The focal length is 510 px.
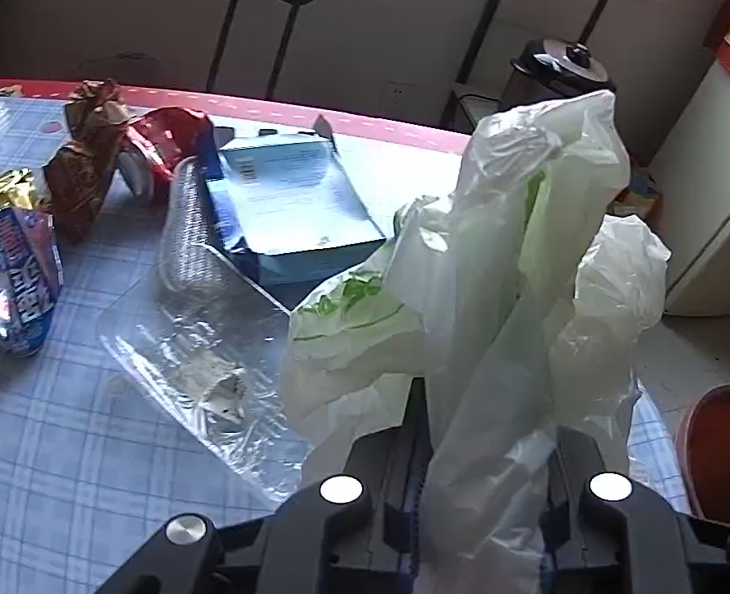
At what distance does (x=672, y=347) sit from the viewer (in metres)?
1.46

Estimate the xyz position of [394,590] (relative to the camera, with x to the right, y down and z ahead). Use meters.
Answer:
(0.002, 0.045, 0.068)

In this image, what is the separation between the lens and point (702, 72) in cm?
139.2

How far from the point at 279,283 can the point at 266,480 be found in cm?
14.4

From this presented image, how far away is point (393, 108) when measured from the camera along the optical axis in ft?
4.85

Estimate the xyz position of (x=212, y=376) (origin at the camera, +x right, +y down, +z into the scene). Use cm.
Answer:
(-10.6, 5.4, 33.2)

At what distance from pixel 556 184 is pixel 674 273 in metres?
1.70

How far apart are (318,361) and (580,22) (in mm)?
1559

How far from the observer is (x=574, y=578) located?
0.206ft

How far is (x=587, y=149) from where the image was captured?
0.288ft

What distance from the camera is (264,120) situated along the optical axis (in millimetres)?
551

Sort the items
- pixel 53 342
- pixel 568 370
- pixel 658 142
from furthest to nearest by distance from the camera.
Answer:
pixel 658 142 > pixel 53 342 > pixel 568 370

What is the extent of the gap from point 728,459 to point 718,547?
0.61 metres

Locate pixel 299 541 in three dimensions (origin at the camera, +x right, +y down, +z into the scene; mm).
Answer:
(-11, 36, 69)

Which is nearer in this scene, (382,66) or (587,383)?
(587,383)

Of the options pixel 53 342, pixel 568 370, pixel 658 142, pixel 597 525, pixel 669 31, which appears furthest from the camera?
pixel 658 142

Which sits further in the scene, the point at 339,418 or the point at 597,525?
the point at 339,418

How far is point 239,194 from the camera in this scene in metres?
0.41

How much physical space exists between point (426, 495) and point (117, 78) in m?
1.41

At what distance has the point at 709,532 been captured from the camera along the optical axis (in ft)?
0.21

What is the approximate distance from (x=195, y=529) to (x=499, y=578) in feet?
0.17

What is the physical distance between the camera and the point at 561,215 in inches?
3.47

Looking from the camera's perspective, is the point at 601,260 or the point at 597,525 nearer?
the point at 597,525
